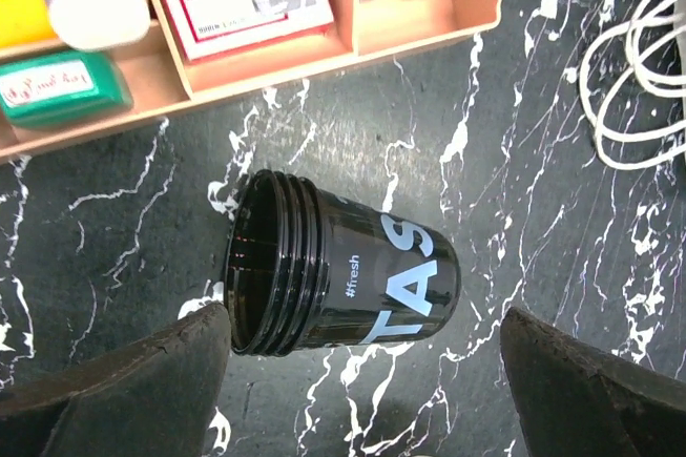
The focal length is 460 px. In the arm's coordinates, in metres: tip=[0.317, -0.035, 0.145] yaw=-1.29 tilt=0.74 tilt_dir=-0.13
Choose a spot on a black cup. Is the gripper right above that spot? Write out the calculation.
Black cup: at (344, 277)
Going straight down, the gripper lands at: (330, 279)
Gap right in the picture ~ 0.007 m
Gap up in the picture ~ -0.001 m
Picture right, in the arm's axes = (cos(yaw), sin(yaw)) = (cos(-1.29), sin(-1.29)) = (0.277, -0.961)
Picture up, in the arm's axes = (-sin(yaw), cos(yaw)) = (0.961, 0.277)
Move = gap right * picture right + gap up * picture up = 0.007 * (0.277, -0.961) + (-0.001) * (0.961, 0.277) = (0.001, -0.007) m
New position = tip + move = (0.317, -0.035) + (0.001, -0.007) = (0.318, -0.042) m
Length of the move = sqrt(0.001**2 + (-0.007)**2) = 0.007 m
Lined up (within 0.02 m)? 0.007 < 0.02, so yes
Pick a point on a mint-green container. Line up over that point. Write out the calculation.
Mint-green container: at (56, 88)
Going straight down, the gripper lands at: (330, 279)
Gap right in the picture ~ -0.094 m
Gap up in the picture ~ 0.073 m
Picture right, in the arm's axes = (cos(yaw), sin(yaw)) = (cos(-1.29), sin(-1.29)) = (0.277, -0.961)
Picture up, in the arm's axes = (-sin(yaw), cos(yaw)) = (0.961, 0.277)
Move = gap right * picture right + gap up * picture up = -0.094 * (0.277, -0.961) + 0.073 * (0.961, 0.277) = (0.044, 0.111) m
New position = tip + move = (0.317, -0.035) + (0.044, 0.111) = (0.361, 0.076) m
Length of the move = sqrt(0.044**2 + 0.111**2) = 0.119 m
Already lined up (within 0.02 m)? 0.119 >= 0.02, so no
